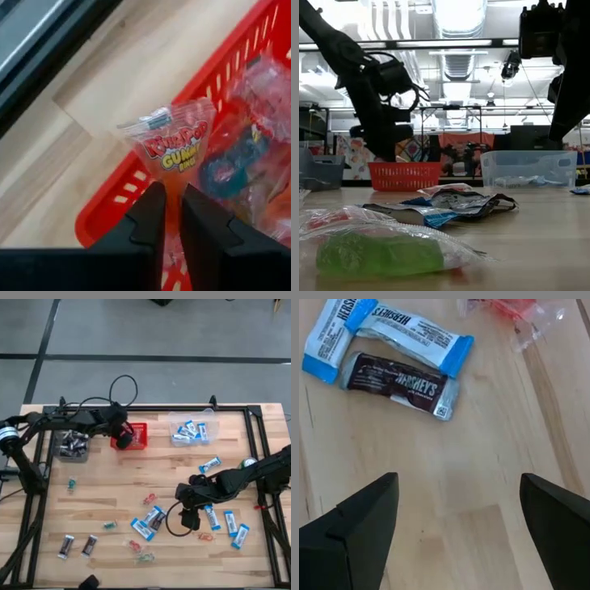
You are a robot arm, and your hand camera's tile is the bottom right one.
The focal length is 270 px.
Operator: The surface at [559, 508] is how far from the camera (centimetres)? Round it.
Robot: 8cm.
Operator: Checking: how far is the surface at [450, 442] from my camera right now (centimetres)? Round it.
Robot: 19cm.
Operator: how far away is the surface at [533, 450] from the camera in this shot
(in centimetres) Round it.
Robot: 18cm.
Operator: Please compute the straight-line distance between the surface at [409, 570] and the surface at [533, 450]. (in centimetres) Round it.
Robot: 12cm.
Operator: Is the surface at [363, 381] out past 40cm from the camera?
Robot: No.
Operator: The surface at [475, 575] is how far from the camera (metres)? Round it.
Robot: 0.18m.
